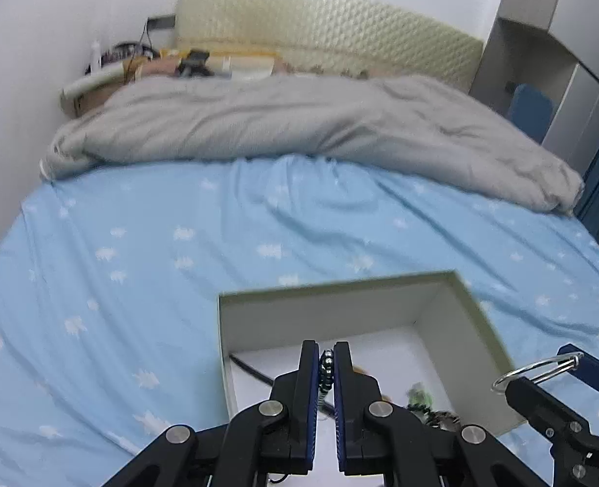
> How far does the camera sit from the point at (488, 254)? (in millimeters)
493 mm
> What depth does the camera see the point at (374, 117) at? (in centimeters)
64.5 cm
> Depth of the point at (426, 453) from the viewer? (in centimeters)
5.0 cm
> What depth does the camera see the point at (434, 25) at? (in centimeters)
126.3 cm
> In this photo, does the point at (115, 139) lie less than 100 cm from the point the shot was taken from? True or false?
true
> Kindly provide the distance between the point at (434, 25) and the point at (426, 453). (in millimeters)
1922 mm
